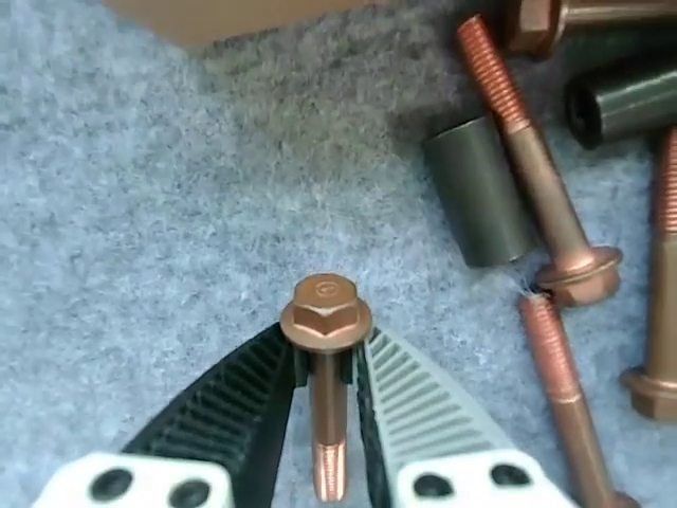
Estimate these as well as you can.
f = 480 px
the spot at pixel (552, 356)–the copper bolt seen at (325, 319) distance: 6.3 cm
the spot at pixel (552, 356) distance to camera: 12.2 cm
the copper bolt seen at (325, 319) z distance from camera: 10.1 cm
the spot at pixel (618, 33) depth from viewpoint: 11.5 cm
